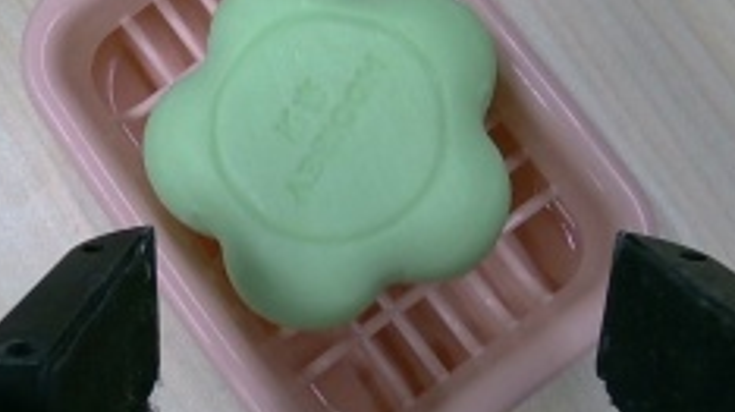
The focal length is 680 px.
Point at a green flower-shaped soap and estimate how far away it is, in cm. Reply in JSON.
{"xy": [331, 143], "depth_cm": 11.1}
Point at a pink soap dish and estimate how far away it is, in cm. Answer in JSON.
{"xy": [124, 17], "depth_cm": 14.7}
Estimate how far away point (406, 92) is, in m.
0.111
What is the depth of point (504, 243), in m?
0.143
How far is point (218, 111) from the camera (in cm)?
11.3
